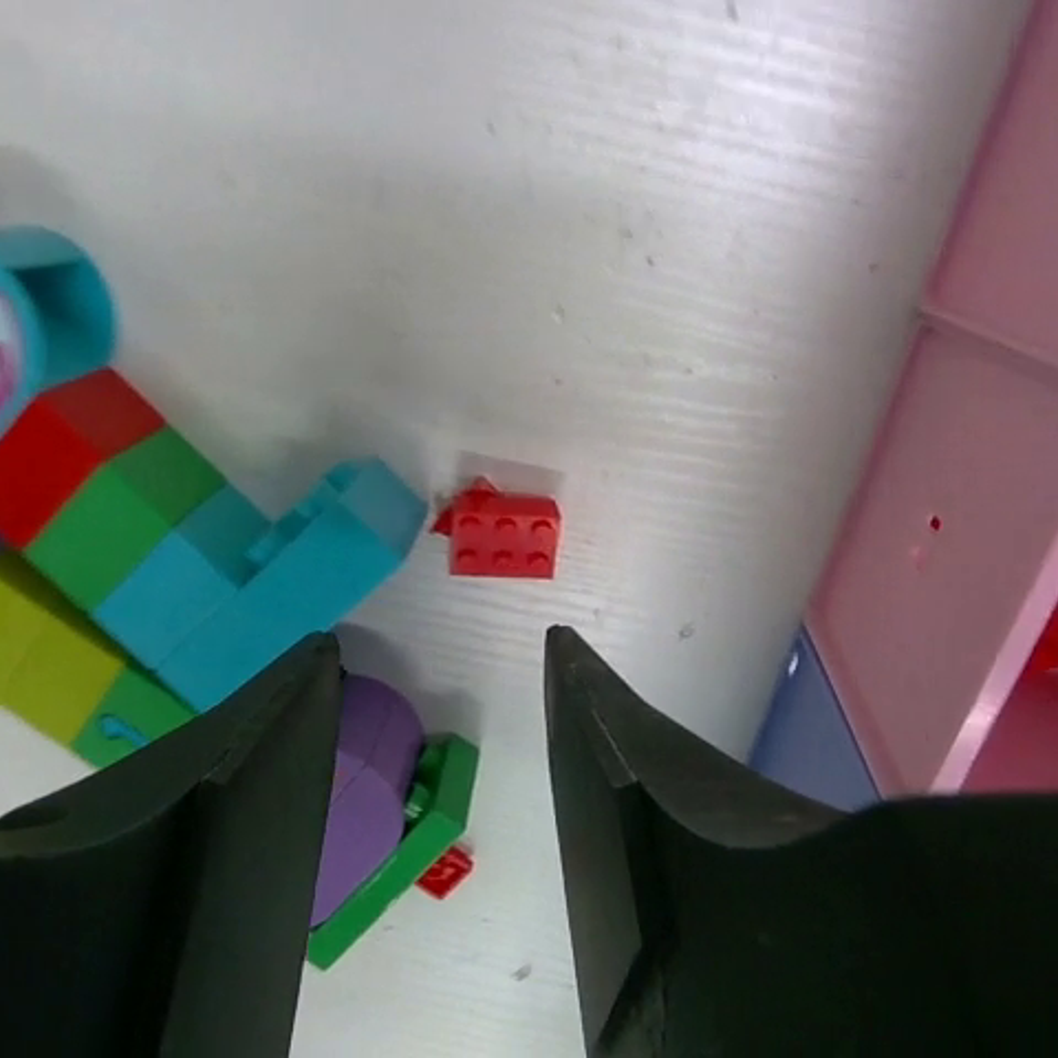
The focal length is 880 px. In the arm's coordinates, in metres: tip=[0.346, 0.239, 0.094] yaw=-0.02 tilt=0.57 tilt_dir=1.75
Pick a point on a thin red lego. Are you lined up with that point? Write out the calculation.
Thin red lego: pixel (503, 534)
Going straight down, the gripper lands at: (475, 556)
Gap right in the image ≈ 0.006 m
Gap up in the image ≈ 0.006 m
Image right, in the arm's axes = (cos(yaw), sin(yaw)) = (cos(-0.02), sin(-0.02)) = (1.000, -0.020)
Image up, in the arm's axes = (-sin(yaw), cos(yaw)) = (0.020, 1.000)
Move = gap right × image right + gap up × image up = 0.006 × (1.000, -0.020) + 0.006 × (0.020, 1.000) = (0.006, 0.006) m
Goal = tip + move = (0.346, 0.239) + (0.006, 0.006) = (0.352, 0.245) m
Distance to move = √(0.006² + 0.006²) = 0.008 m
Lined up (within 0.02 m)? 0.008 < 0.02, so yes
